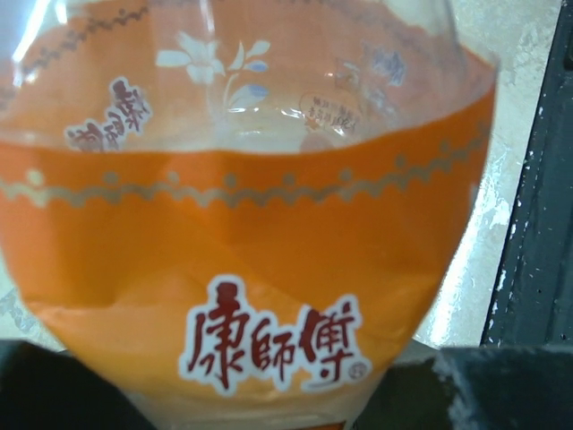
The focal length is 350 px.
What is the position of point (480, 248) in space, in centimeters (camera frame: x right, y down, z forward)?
(16.0, 2.6, 29.5)

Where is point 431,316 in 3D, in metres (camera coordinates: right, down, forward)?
(0.117, 0.083, 0.290)

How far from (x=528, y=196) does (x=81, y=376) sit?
0.34 meters

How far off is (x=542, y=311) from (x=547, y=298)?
0.01 metres

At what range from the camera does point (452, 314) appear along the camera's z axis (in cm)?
28.7

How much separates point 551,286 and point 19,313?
1.669 ft

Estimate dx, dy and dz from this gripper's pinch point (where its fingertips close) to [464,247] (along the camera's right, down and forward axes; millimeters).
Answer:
(156, 1, 149)

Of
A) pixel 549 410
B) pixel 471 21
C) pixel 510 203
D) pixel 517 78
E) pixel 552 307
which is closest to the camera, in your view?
pixel 549 410

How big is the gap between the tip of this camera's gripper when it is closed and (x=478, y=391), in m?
0.12

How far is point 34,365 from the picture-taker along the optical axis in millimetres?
32

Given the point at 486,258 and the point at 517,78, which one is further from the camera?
the point at 517,78

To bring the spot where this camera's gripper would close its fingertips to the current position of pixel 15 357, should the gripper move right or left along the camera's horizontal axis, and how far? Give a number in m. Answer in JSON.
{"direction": "left", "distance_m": 0.018}

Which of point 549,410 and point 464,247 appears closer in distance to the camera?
point 549,410

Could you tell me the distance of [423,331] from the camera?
28.9 centimetres

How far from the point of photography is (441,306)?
29.0 centimetres

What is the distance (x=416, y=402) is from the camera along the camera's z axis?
3.1 centimetres

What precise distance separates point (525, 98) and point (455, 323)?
215 mm

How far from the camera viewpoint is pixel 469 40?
1.118 feet

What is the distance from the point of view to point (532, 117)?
312mm

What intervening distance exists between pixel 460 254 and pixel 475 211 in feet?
0.13

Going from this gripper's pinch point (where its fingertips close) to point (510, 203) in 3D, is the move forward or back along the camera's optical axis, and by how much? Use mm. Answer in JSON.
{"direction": "forward", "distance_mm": 150}

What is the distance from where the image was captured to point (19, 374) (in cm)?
3.2

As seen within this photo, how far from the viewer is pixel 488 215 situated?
30.0 centimetres

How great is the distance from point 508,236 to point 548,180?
2.33 inches

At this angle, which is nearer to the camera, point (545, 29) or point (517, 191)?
point (517, 191)

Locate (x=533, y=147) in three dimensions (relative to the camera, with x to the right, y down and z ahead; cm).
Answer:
(21.3, -6.2, 30.5)

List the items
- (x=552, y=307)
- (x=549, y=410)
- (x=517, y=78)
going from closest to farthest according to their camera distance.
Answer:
(x=549, y=410), (x=552, y=307), (x=517, y=78)
